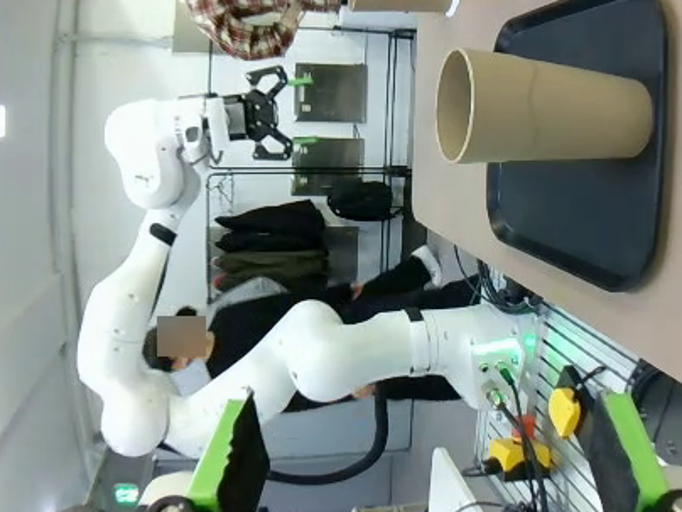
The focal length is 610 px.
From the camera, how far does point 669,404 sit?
0.592 metres

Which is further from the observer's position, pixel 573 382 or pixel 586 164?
pixel 573 382

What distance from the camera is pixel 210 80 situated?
421.1 cm

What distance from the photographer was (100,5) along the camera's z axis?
4042 mm

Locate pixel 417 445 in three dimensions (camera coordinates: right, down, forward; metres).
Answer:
(0.547, 1.402, 4.352)

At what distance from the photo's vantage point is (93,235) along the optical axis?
430.9 centimetres

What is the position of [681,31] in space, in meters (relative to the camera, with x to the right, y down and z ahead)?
(0.249, -0.168, 0.382)

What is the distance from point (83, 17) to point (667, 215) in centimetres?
456.9

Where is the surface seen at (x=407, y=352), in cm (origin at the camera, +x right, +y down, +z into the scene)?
(10.5, 15.4, 96.6)

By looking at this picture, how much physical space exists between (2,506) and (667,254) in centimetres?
353.5

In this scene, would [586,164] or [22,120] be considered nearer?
[586,164]

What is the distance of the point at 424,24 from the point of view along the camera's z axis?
105.0 centimetres

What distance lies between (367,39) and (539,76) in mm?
3956

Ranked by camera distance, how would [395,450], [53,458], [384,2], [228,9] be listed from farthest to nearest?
[395,450] → [53,458] → [228,9] → [384,2]

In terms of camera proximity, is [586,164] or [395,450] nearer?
[586,164]

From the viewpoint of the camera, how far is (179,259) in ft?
14.133

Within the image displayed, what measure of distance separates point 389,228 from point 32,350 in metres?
2.578

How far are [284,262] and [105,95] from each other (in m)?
1.825

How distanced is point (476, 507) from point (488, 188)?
2.119ft

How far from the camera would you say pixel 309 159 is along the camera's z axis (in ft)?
13.824

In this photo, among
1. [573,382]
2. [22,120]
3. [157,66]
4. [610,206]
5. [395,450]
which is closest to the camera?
[610,206]

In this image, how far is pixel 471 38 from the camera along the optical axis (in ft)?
2.688

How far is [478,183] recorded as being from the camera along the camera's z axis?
2.675ft
